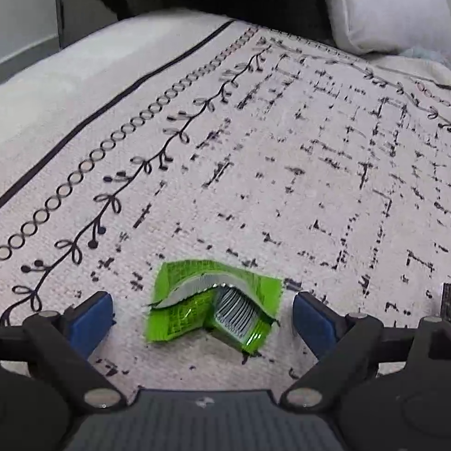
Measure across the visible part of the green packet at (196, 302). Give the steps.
Actual span ≈ 5.4 cm
Edges: (152, 297), (276, 312)
Span in the image = √((276 − 152)² + (312 − 297)²) = 125 px
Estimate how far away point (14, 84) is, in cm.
25.3
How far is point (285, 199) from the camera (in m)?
0.196
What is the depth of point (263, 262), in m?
0.169
